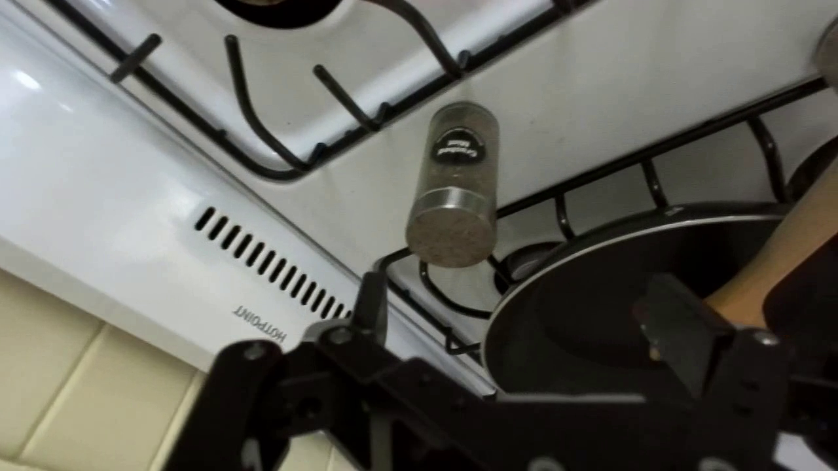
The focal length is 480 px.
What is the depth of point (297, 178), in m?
0.342
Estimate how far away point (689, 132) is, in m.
0.277
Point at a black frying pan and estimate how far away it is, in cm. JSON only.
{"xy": [565, 345], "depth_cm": 40.2}
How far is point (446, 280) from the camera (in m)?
0.426
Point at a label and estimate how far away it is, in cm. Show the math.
Location: (458, 149)
Edges: (433, 145), (484, 145)
Size in pixels = 484 - 433 = 51 px
True size ≈ 2.7 cm
Distance from the camera = focal length × true size / size in pixels = 480 × 2.7 / 51 = 25.4 cm
